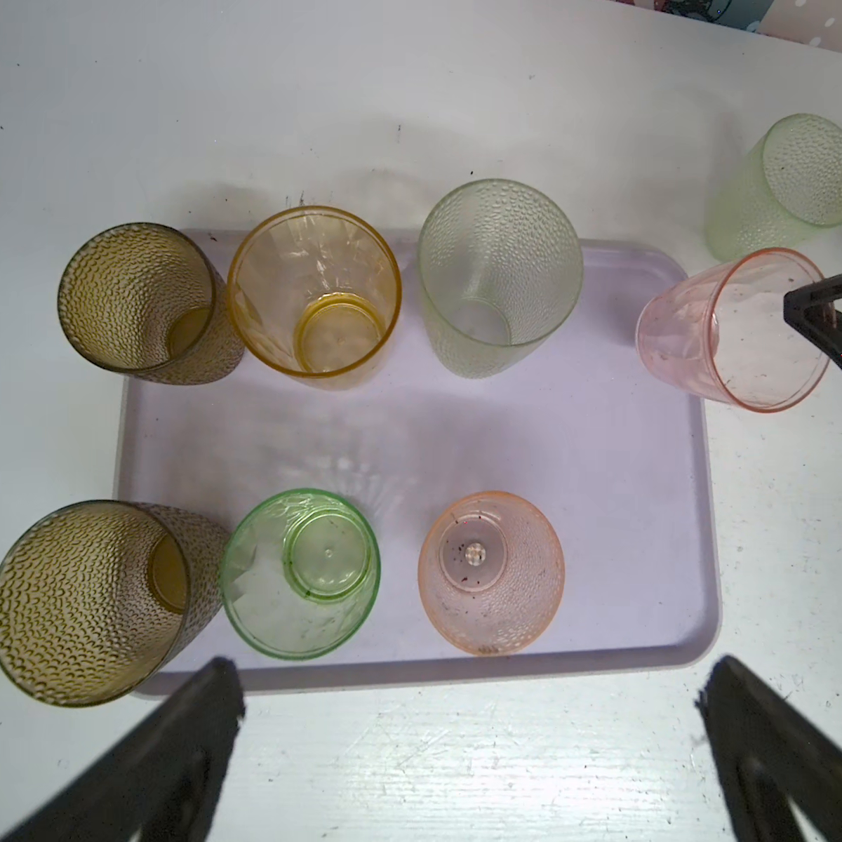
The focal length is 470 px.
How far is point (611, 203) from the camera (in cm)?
36.6
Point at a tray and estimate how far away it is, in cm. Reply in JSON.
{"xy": [568, 431], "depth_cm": 33.1}
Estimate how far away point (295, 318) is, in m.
0.310
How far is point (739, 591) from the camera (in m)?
0.330
